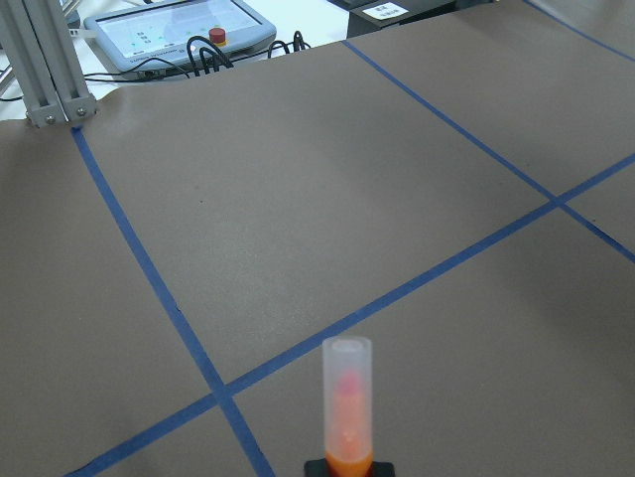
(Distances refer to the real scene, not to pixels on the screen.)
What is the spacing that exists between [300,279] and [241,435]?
5.41 inches

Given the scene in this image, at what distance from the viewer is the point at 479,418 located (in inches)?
13.11

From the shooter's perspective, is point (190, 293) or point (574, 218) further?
point (574, 218)

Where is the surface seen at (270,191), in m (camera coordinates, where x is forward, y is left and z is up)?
(0.472, 0.048, 0.050)

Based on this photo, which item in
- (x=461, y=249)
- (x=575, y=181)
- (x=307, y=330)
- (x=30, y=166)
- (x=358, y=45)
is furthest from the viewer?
(x=358, y=45)

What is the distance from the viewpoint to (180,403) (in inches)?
12.77

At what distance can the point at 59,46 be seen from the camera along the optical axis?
46.3cm

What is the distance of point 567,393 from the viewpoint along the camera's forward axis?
351mm

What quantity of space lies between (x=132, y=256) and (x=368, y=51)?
46.8cm

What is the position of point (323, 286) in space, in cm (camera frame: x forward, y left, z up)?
(39.9, -0.6, -4.0)

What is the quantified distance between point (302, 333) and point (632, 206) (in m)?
0.40

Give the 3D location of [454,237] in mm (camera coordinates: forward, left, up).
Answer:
(450, -134, 3)

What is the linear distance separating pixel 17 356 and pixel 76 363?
0.146 feet

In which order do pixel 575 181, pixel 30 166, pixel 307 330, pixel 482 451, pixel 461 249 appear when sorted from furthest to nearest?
pixel 575 181
pixel 30 166
pixel 461 249
pixel 307 330
pixel 482 451

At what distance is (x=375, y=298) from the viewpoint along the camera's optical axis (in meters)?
0.40

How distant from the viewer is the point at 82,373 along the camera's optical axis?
0.33m

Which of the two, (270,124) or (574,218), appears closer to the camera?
(574,218)

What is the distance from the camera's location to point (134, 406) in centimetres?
32.0

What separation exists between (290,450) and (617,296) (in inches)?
12.67

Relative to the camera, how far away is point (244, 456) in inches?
11.98

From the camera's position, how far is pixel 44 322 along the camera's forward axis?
35.7 centimetres

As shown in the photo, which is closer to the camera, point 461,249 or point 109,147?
point 461,249

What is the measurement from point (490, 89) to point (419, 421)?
1.592 feet
